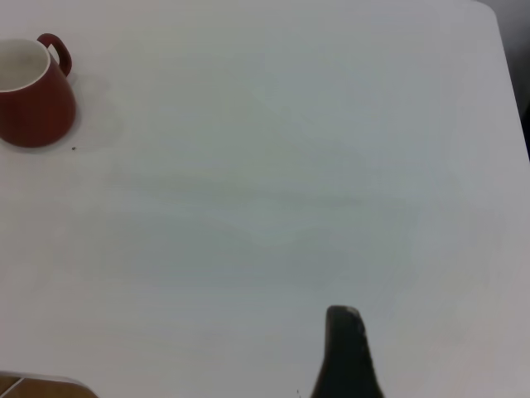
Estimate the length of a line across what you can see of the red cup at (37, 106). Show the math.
True size: about 11.1 cm
Endpoints: (37, 39), (37, 146)
Apparent size = 146 - 39 = 107 px
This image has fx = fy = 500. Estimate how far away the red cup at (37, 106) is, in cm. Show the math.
Distance = focal length * true size / apparent size = 500 * 11.1 / 107 = 51.9 cm
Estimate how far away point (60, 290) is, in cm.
48.3
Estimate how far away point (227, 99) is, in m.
0.608
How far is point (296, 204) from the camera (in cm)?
53.8
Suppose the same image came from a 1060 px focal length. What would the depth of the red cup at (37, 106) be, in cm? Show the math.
Distance = focal length * true size / apparent size = 1060 * 11.1 / 107 = 110.0 cm
